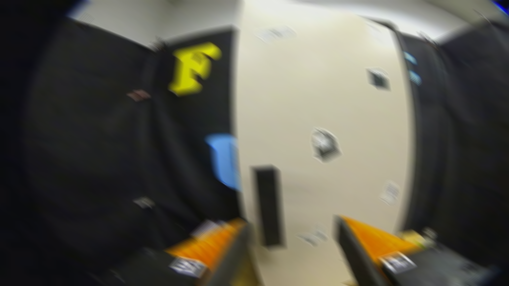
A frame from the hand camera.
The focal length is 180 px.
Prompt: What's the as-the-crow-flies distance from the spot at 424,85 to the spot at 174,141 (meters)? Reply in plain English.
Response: Straight line: 1.379m.

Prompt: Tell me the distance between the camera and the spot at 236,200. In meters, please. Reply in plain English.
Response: About 0.860m.

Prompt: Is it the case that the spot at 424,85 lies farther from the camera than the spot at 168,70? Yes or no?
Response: no

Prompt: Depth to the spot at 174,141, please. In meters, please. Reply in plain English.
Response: Estimated at 0.917m.

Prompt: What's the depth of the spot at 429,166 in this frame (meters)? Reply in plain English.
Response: 0.645m from the camera.

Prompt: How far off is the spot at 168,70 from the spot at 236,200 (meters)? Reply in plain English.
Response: roughly 0.924m

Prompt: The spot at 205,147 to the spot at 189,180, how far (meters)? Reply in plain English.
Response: ~0.214m

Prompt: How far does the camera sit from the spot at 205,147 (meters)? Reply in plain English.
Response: It's about 0.895m away.

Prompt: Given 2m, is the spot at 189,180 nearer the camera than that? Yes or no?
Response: yes

